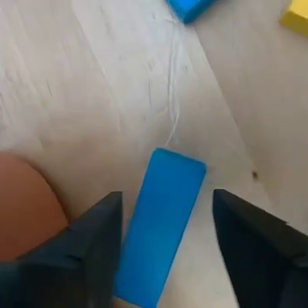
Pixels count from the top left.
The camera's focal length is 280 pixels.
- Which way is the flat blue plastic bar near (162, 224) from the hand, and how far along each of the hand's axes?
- left 0.1 inches; down 0.6 inches; forward 0.3 inches
